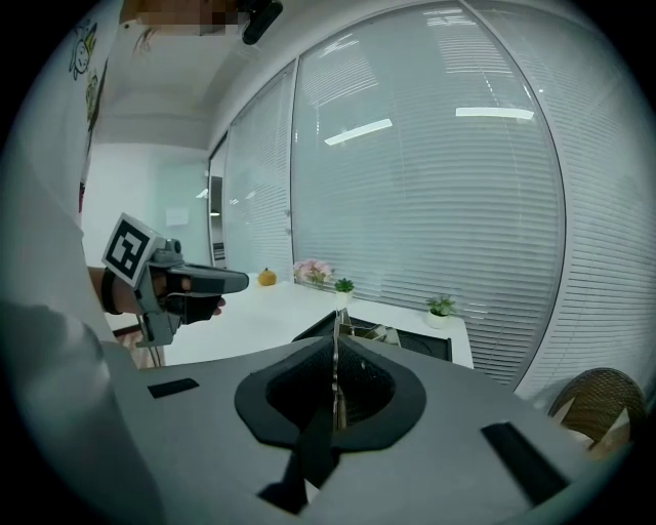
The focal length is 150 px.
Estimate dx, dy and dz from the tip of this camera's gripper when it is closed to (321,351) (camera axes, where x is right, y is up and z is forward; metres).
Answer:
(0.001, -0.003, -0.022)

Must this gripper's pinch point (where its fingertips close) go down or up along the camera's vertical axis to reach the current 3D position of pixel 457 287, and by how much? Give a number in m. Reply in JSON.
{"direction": "down", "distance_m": 0.035}

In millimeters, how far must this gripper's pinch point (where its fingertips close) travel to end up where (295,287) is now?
651

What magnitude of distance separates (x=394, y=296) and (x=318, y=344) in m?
0.48

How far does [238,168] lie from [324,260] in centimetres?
121.9

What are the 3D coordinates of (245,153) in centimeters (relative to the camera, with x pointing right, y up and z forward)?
(-72.0, 87.2, 104.1)

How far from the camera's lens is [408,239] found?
45.7cm

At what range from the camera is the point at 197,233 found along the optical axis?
181.2cm

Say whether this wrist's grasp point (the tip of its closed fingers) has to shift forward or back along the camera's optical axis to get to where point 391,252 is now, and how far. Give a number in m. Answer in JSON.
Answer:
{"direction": "forward", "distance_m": 0.391}

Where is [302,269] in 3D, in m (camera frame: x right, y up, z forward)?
(-0.128, -0.050, 0.669)

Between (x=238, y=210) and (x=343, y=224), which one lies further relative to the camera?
(x=238, y=210)

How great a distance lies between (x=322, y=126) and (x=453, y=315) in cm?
91.5

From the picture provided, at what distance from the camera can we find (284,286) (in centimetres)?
74.4

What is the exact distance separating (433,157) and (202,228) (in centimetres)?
268.1

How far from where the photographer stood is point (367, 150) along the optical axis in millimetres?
491

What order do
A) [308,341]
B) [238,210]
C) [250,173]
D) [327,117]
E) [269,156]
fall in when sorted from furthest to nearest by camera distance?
[238,210] → [250,173] → [269,156] → [327,117] → [308,341]

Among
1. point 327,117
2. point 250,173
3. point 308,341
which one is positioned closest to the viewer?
point 308,341

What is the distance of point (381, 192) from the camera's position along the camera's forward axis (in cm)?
48.8

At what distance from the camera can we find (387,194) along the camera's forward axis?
47.6cm

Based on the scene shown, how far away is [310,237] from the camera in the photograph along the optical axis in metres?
0.71

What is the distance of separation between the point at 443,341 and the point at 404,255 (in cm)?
30.7

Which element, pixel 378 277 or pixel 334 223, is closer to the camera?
pixel 378 277

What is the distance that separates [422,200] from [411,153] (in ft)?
0.53

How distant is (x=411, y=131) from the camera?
389 millimetres

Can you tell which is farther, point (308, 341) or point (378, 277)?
point (378, 277)

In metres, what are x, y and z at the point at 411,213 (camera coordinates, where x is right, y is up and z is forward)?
(0.248, 0.138, 0.441)

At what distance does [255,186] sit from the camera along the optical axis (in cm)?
95.8
